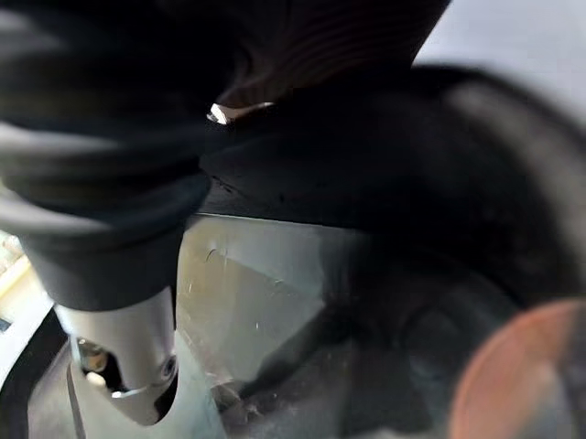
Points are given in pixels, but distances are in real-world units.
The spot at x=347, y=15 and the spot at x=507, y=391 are 6 in apart.
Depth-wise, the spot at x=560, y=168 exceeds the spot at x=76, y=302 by 2 in.
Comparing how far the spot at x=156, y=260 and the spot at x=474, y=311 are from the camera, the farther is the spot at x=474, y=311.
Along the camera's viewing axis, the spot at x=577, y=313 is 4 in out.
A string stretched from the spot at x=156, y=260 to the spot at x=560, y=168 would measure 6 in.
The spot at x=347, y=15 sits 4 in from the camera.
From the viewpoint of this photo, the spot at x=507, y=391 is 4 in away.
